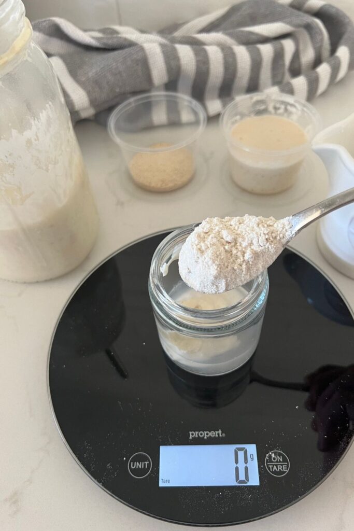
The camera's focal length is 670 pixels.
depth at the glass jar rim at 195,313 - 334 millimetres.
the scale display screen depth estimate - 343 millimetres.
point 8,215 depth value - 369 millimetres.
measured depth of point 11,367 - 394 millimetres.
